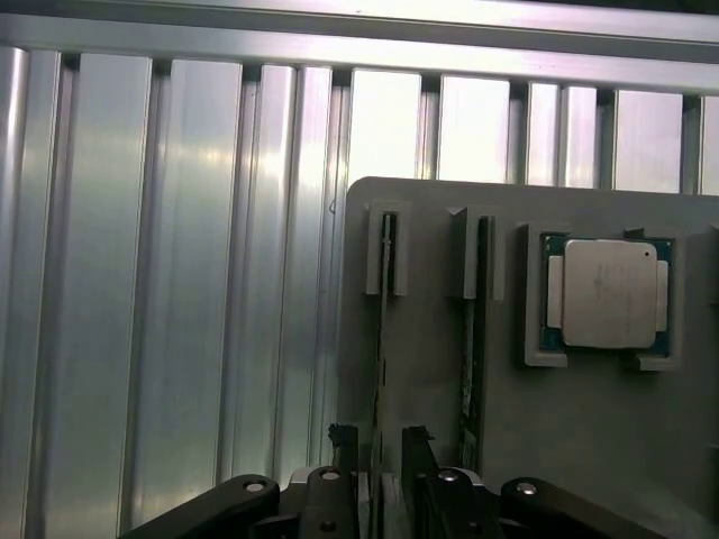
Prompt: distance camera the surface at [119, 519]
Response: Around 0.19 metres.

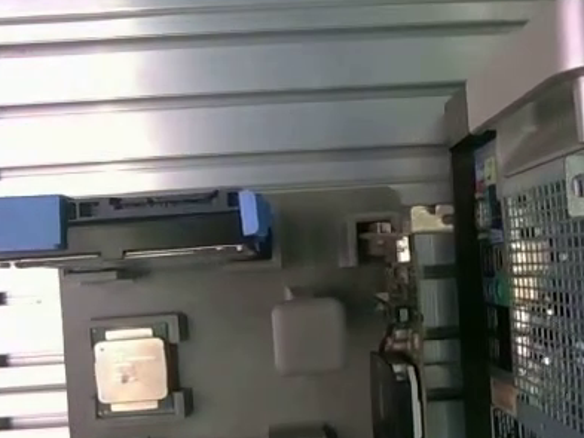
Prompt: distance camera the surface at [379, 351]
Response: Around 0.33 metres.

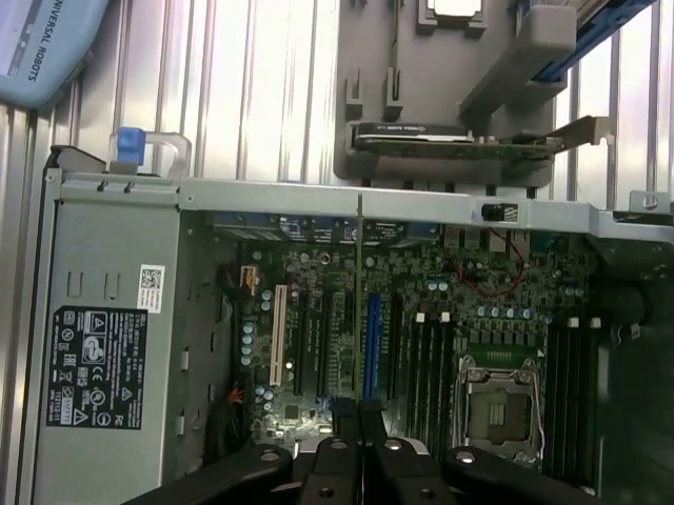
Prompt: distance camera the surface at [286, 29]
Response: Around 0.40 metres.

